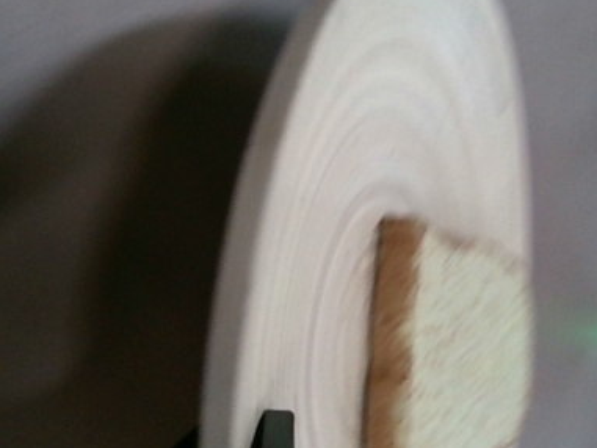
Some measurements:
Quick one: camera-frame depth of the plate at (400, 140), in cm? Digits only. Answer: 22.8
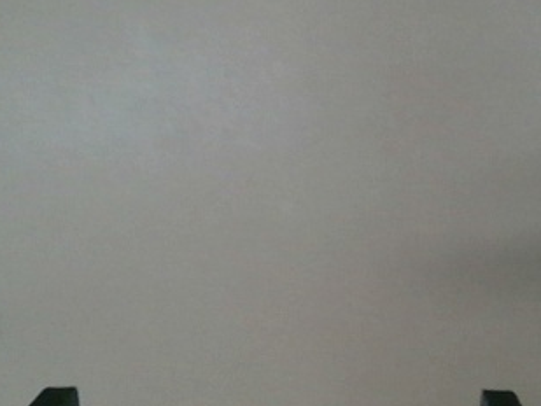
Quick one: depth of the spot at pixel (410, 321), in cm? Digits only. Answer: 61.7
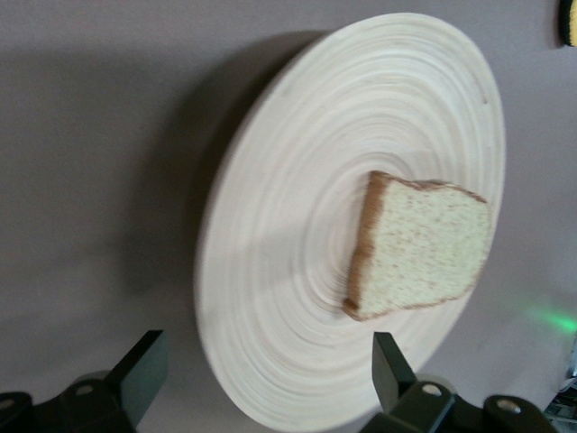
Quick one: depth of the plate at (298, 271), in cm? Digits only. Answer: 24.8
